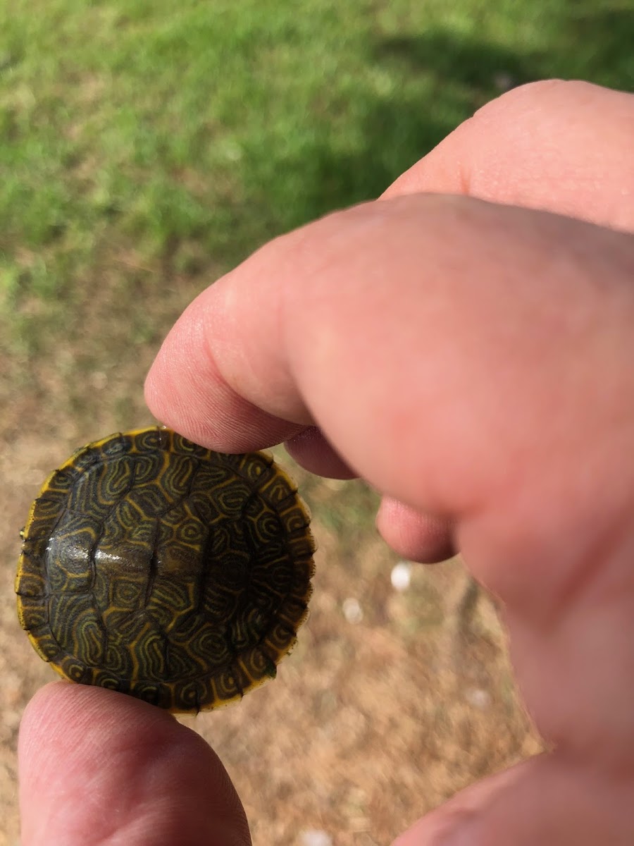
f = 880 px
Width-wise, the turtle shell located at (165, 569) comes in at 3.2 cm.
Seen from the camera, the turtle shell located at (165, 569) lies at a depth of 9.3 cm.
